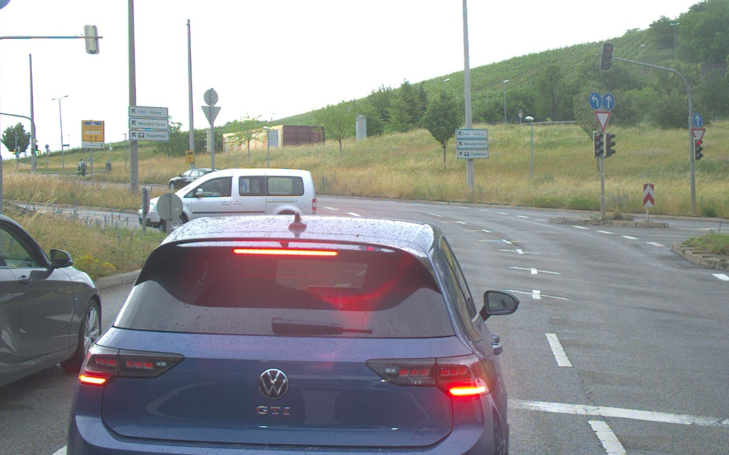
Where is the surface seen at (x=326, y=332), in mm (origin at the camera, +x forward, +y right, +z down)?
(4849, -140, 386)

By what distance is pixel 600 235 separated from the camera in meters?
36.9

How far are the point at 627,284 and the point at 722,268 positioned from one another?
13.5ft

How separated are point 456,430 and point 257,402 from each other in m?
0.72

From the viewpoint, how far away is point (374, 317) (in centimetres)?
481

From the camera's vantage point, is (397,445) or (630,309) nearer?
(397,445)

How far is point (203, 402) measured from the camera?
4.74m

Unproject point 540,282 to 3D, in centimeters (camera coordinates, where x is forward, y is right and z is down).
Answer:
(2286, 304, 95)

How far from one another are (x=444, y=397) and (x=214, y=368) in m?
0.84

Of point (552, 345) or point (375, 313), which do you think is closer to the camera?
point (375, 313)

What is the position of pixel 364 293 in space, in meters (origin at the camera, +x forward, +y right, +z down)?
(4.94, 0.00, 0.25)

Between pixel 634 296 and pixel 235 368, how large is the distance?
16608 millimetres

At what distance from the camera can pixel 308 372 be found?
469 cm

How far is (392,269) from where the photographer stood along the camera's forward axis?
16.4ft

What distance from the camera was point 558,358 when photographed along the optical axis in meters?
13.6

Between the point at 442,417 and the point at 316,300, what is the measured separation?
24.4 inches

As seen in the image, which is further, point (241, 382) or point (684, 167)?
point (684, 167)

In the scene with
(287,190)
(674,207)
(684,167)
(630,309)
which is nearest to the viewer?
(630,309)

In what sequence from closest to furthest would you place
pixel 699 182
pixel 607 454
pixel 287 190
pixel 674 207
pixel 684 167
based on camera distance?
pixel 607 454, pixel 287 190, pixel 674 207, pixel 699 182, pixel 684 167

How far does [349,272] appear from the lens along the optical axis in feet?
16.3

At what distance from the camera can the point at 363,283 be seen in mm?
4950

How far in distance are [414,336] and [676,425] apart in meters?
5.23

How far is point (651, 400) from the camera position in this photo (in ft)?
35.0
